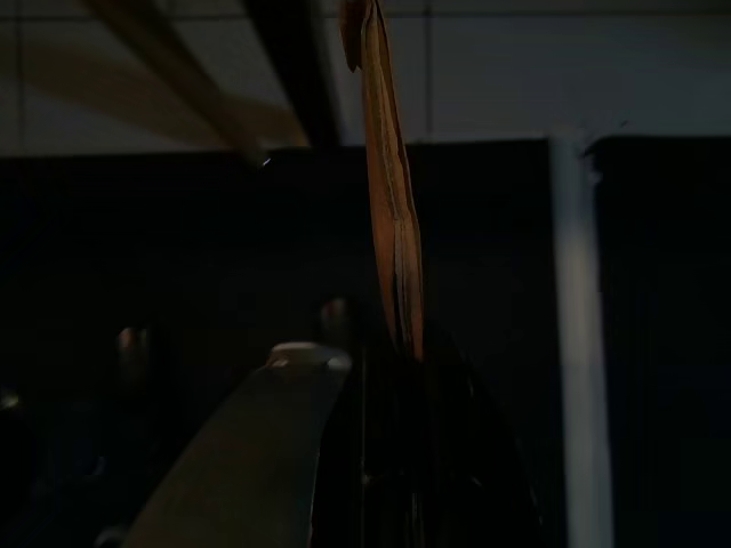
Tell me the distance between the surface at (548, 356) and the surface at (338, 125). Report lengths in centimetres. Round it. 43 centimetres
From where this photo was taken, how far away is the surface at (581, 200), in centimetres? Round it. 65 centimetres
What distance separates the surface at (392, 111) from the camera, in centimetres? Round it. 9 centimetres
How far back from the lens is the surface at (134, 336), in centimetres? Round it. 64 centimetres
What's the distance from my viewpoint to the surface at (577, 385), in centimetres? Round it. 65 centimetres
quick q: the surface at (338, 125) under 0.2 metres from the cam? no
